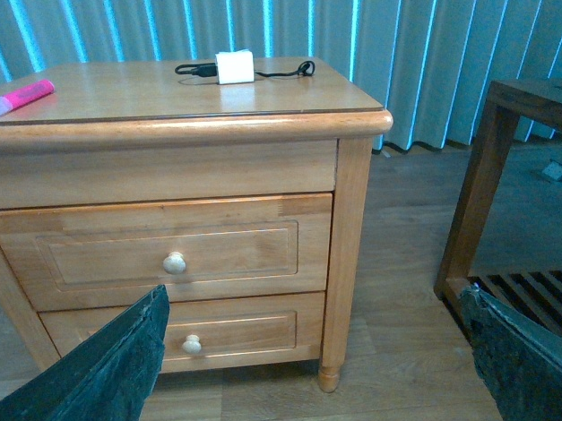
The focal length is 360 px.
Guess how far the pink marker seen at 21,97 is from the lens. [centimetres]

About 38.0 cm from the camera.

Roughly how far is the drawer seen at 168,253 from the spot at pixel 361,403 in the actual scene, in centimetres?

Estimated: 42.9 cm.

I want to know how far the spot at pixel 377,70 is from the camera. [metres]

About 1.398 m from the camera.

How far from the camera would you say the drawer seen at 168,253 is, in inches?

Around 16.4 in.

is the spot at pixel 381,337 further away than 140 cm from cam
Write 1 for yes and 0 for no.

0

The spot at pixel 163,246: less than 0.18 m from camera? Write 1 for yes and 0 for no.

0

